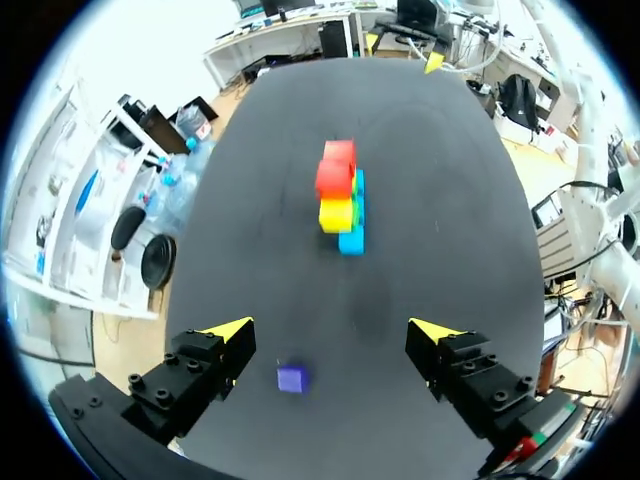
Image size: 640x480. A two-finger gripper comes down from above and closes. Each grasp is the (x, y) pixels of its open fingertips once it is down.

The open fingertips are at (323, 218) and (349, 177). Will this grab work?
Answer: No

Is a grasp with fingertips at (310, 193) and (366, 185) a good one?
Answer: Yes

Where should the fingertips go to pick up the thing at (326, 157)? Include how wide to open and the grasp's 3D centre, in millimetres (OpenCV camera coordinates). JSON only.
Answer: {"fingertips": [[314, 188], [363, 188]], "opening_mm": 54, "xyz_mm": [9, -62, 225]}

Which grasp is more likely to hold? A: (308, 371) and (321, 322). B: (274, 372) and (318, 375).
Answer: B

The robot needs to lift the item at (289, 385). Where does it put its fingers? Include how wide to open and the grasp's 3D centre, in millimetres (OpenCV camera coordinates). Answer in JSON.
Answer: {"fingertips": [[291, 356], [300, 394]], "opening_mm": 55, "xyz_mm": [-44, 172, 235]}

